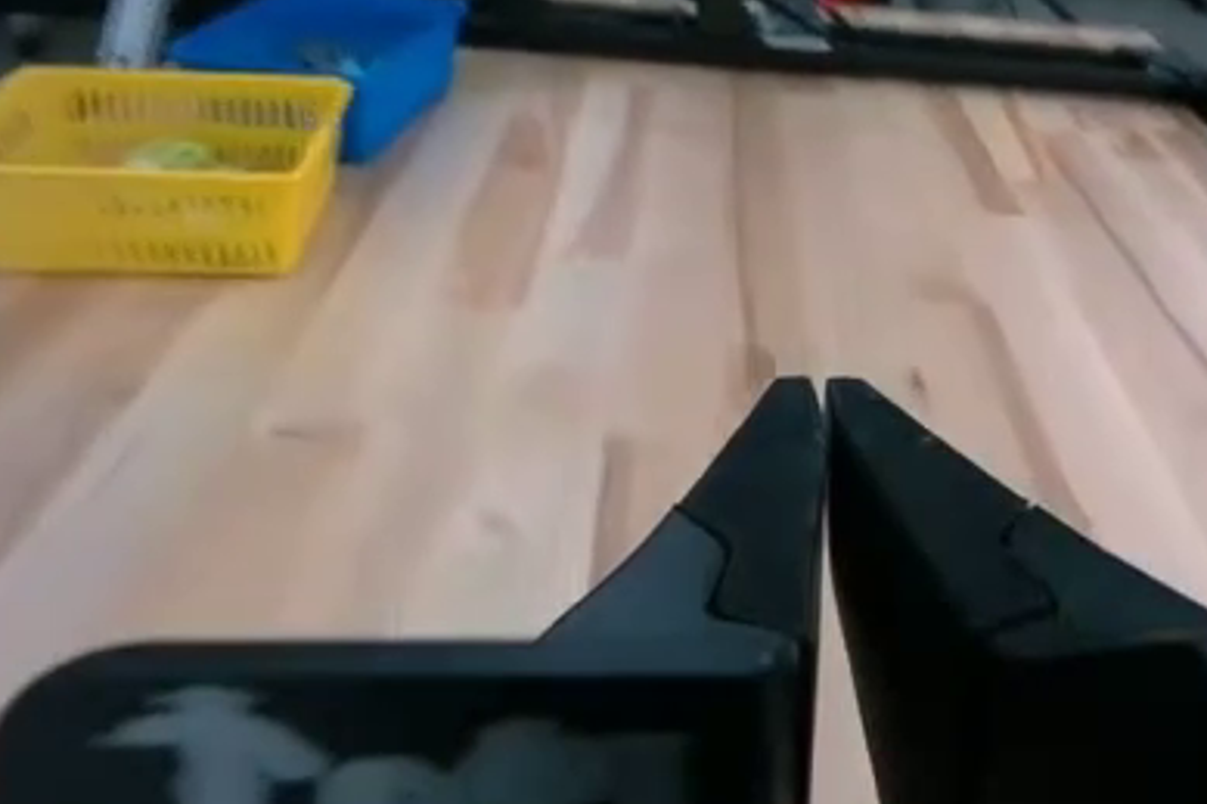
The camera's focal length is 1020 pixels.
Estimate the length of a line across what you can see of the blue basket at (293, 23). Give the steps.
Real span ≈ 14.9 cm
Edge pixels: (177, 43), (446, 85)
Span in pixels = √((446 − 177)² + (85 − 43)²) = 272 px
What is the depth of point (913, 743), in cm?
7.4
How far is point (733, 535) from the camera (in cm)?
7.0
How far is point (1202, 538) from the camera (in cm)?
36.9
